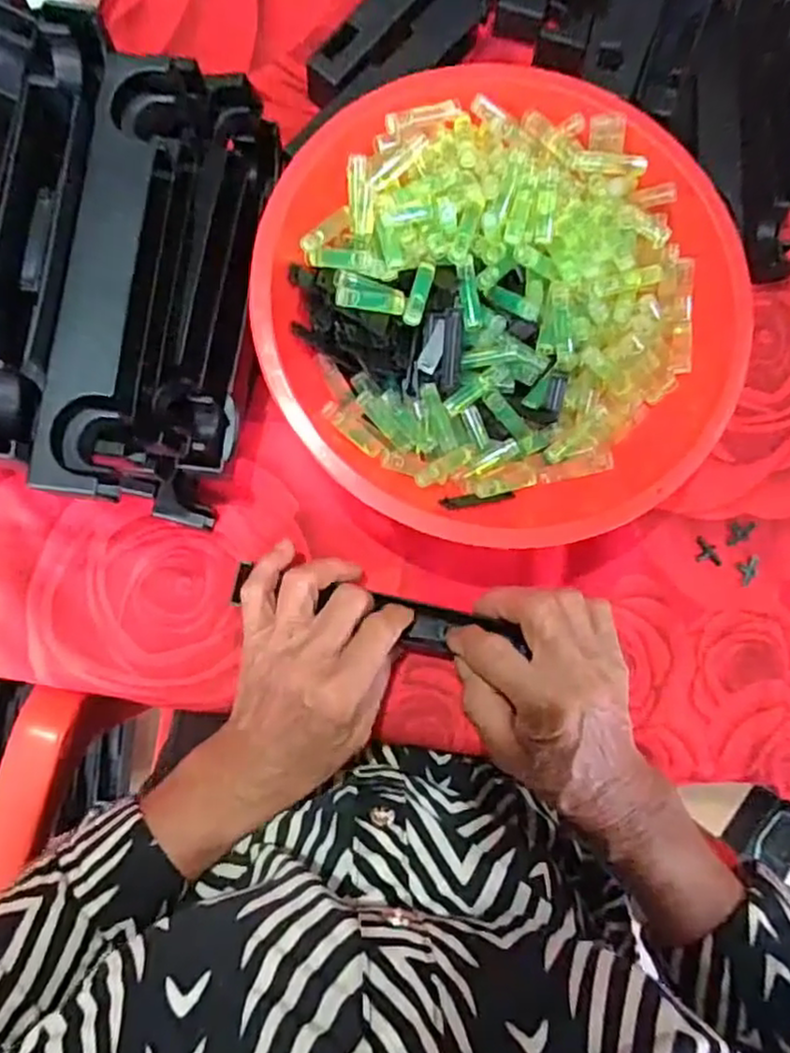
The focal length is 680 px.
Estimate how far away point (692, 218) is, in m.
0.34
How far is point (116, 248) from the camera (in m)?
0.29
